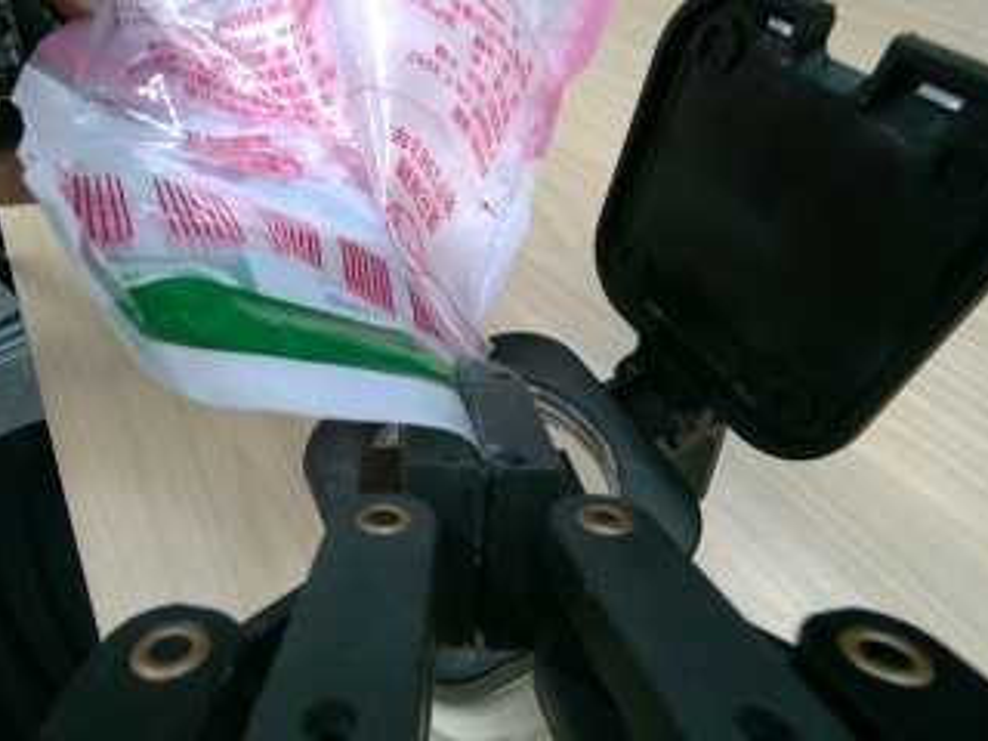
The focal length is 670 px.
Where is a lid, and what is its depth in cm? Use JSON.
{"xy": [832, 192], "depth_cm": 11.0}
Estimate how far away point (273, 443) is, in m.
0.266
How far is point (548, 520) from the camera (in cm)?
7.5
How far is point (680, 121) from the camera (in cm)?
13.5
